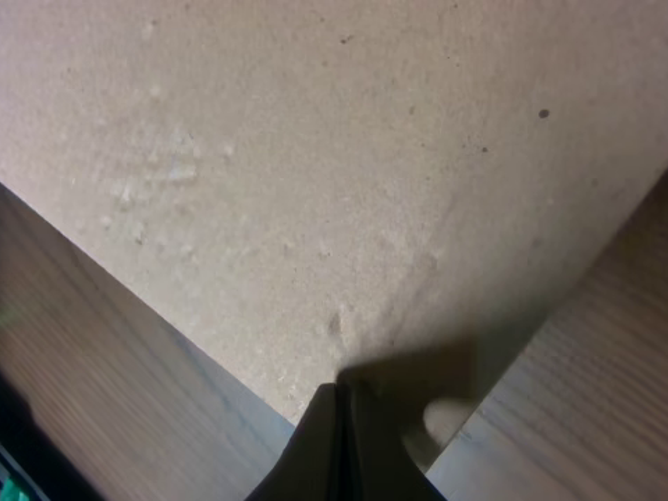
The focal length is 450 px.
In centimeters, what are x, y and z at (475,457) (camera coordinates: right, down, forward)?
(6.1, 8.8, 19.1)

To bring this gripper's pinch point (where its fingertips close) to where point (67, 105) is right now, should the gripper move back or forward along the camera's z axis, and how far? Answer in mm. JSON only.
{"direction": "forward", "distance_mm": 18}

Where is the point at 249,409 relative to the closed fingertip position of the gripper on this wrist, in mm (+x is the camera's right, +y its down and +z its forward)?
(-46, 49, 142)

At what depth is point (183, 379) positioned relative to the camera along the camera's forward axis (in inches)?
9.97

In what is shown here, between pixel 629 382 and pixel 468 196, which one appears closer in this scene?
pixel 468 196

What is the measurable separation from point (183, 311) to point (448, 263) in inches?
2.43

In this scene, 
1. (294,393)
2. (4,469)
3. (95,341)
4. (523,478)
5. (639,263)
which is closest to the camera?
(294,393)

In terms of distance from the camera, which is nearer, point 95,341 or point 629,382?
point 629,382

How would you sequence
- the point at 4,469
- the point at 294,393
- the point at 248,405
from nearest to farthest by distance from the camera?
the point at 294,393 → the point at 248,405 → the point at 4,469

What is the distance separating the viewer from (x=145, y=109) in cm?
10.3

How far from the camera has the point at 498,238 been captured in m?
0.079

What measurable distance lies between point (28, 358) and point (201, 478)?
15.2 centimetres

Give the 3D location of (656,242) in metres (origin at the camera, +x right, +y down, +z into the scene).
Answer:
(0.112, -0.003, 0.153)

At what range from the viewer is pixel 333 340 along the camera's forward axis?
0.093 metres

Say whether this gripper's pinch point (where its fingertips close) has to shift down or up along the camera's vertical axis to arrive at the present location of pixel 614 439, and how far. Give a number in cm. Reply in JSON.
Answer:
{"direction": "down", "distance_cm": 3.7}

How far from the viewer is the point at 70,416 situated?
0.300 meters

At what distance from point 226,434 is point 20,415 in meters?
0.182

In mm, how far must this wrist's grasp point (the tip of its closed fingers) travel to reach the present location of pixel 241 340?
27

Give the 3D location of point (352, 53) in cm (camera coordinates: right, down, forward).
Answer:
(0.4, -3.7, 8.5)

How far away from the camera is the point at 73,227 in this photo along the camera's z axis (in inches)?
4.57

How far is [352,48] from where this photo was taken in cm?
8.5

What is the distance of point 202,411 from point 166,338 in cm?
4.5

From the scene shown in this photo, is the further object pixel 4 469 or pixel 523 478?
pixel 4 469

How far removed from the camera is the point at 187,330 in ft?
0.347

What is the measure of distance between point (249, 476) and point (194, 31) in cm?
22.4

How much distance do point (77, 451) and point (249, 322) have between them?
0.918 ft

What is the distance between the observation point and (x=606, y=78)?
0.071 meters
